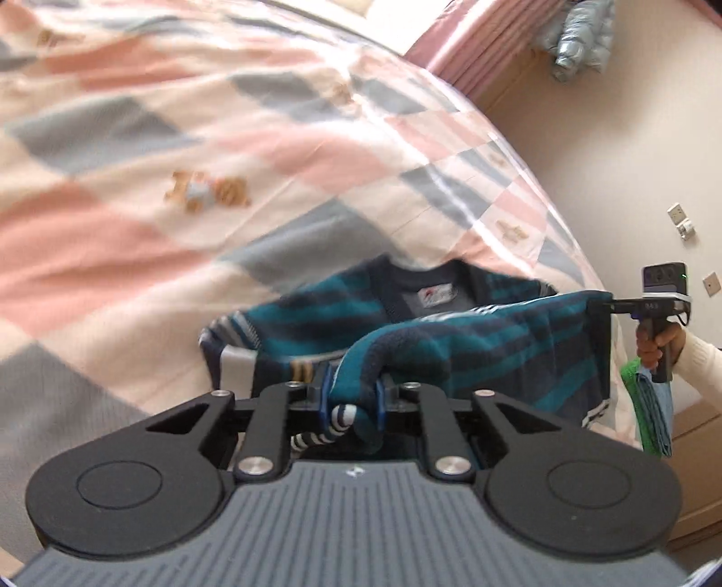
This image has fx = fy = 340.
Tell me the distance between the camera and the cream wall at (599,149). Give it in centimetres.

136.1

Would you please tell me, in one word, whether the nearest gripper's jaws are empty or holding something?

Holding

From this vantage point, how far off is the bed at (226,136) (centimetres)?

29.6

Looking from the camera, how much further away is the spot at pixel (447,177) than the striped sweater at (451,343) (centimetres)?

37.2

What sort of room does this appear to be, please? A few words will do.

A bedroom

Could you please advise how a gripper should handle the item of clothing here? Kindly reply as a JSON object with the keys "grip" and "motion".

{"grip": "Pinch the fabric gently but firmly so that it doesn't slip or tear", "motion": "Move slowly and keep the cloth smooth, without pulling it hard against the other gripper"}

